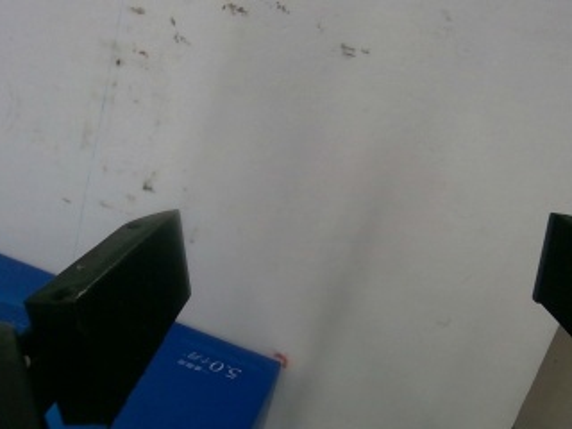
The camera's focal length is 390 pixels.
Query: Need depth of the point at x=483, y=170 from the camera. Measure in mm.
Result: Approximately 204 millimetres.
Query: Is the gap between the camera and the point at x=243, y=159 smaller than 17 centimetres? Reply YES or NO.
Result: NO.
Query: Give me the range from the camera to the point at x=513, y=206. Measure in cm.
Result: Approximately 20.3 centimetres.
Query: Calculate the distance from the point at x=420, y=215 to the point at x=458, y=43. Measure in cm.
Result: Approximately 9.4 centimetres.
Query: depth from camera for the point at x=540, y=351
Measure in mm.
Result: Approximately 211 millimetres.
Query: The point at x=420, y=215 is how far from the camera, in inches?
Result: Approximately 8.5 inches.
